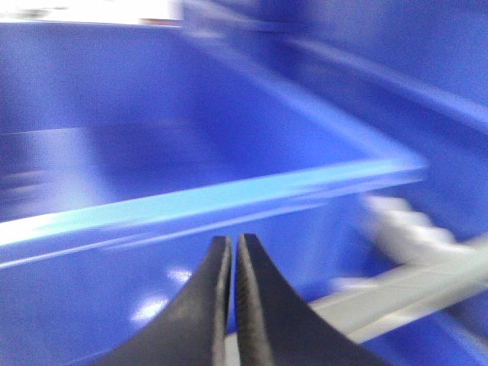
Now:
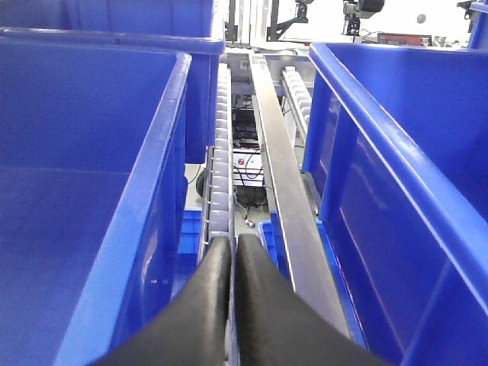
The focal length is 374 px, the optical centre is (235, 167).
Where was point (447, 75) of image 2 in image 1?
[163, 59]
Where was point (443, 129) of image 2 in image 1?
[174, 100]
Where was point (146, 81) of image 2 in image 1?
out of view
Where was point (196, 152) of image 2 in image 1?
out of view
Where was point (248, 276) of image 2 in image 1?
on the gripper
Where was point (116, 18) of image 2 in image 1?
out of view
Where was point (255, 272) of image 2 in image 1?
on the gripper
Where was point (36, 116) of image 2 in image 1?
out of view
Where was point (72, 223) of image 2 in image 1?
out of view
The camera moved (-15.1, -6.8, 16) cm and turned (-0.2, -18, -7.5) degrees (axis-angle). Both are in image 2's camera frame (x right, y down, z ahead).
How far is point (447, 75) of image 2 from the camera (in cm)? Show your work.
Match in image 1: (163, 59)
Lens distortion: small
Corrected for the turn = (163, 59) rotated by (0.2, 18, 7.5) degrees = (296, 57)
Shift in x = 296 - 447 = -151 px
Pixels from centre = 296 - 235 = 61 px
Depth = (focal length * move right - pixels from centre * move ahead) / shift = (374 * (-15.1) - 61 * 16) / (-151) = (-5647.4 - 976) / (-151) = -6623.4 / (-151) = 43.9 cm
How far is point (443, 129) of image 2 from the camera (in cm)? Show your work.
Match in image 1: (174, 100)
Lens distortion: small
Corrected for the turn = (174, 100) rotated by (0.2, 18, 7.5) degrees = (302, 99)
Shift in x = 302 - 443 = -141 px
Pixels from centre = 302 - 235 = 67 px
Depth = (focal length * move right - pixels from centre * move ahead) / shift = (374 * (-15.1) - 67 * 16) / (-141) = (-5647.4 - 1072) / (-141) = -6719.4 / (-141) = 47.7 cm
